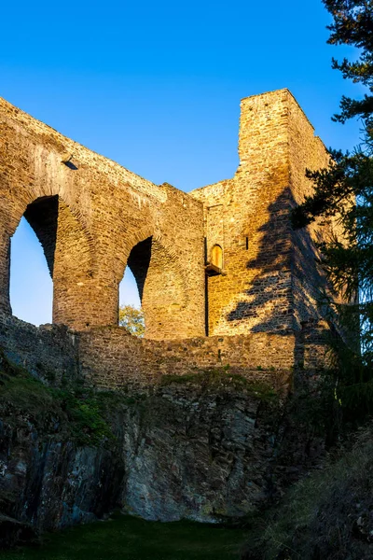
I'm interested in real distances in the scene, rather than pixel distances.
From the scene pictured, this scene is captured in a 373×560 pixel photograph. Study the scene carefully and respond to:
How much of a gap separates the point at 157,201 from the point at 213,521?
1157cm

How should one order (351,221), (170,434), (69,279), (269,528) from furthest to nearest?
1. (69,279)
2. (170,434)
3. (351,221)
4. (269,528)

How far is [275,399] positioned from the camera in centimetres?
2125

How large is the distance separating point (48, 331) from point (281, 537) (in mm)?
8967

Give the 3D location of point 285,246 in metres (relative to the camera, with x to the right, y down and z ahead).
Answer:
(3.16, -1.05, 27.20)

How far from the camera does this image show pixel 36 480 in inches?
628

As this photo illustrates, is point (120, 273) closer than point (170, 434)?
No

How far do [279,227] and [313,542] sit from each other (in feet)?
53.2

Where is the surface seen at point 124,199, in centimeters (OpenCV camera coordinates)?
(-189, -245, 2598)

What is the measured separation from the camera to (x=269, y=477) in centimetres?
1992

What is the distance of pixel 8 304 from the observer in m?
20.7

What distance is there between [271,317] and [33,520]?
12.7 metres

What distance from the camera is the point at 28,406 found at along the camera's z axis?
16641 mm

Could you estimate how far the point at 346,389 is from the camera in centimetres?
1581

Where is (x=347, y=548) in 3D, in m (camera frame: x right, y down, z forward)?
(2.23, 3.72, 11.84)

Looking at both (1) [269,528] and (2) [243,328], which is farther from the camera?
(2) [243,328]

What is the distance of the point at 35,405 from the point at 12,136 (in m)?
8.43

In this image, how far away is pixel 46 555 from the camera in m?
14.3

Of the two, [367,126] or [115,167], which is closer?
[367,126]

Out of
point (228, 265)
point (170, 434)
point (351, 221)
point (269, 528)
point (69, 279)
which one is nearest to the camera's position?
point (269, 528)

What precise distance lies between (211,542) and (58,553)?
150 inches

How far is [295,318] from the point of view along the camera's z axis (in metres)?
26.5

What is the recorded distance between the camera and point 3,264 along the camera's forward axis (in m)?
21.0
